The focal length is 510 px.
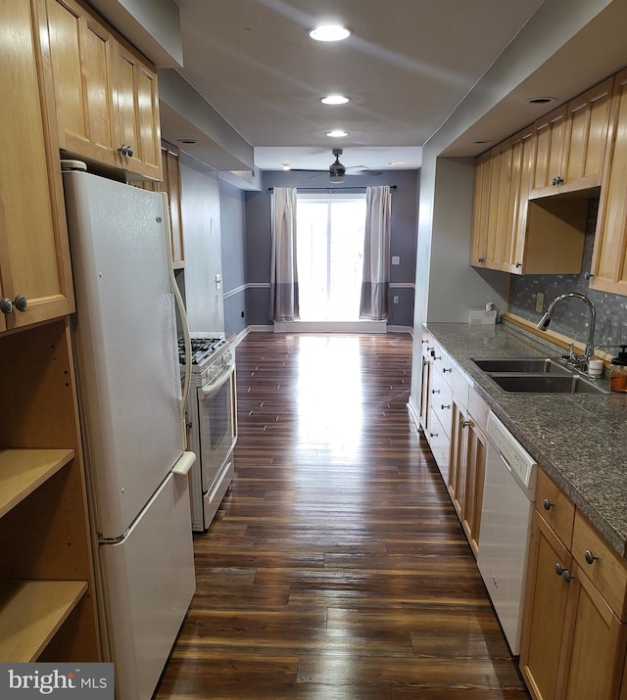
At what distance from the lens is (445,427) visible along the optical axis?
3.22m

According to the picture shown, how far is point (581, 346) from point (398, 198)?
6057 millimetres

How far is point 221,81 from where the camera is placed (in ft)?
8.66

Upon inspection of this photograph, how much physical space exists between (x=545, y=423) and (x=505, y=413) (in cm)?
16

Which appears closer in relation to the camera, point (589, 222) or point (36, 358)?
point (36, 358)

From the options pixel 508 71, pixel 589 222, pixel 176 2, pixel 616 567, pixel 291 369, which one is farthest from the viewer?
pixel 291 369

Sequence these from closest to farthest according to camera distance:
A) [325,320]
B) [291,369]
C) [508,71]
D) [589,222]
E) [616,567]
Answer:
[616,567] < [508,71] < [589,222] < [291,369] < [325,320]

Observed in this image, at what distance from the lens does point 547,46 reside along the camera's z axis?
1788mm

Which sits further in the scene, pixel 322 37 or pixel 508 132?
pixel 508 132

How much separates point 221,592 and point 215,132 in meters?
2.66

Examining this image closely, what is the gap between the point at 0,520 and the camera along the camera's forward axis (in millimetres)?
1474

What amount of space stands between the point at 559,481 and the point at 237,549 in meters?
1.79

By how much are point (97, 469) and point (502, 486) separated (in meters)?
1.46

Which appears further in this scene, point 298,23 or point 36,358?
point 298,23

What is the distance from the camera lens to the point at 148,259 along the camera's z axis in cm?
167

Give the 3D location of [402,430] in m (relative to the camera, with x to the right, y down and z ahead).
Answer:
(0.76, 0.69, 4.36)

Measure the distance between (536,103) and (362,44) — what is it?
874 mm

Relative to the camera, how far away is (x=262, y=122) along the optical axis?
3547mm

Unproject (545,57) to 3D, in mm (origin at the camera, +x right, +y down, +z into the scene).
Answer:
(825, -1043, 1812)

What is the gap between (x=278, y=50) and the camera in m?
2.22

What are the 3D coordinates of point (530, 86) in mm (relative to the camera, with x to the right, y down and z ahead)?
(907, -1101, 2125)

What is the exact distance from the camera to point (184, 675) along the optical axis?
1.90 m

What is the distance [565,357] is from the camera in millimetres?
2766
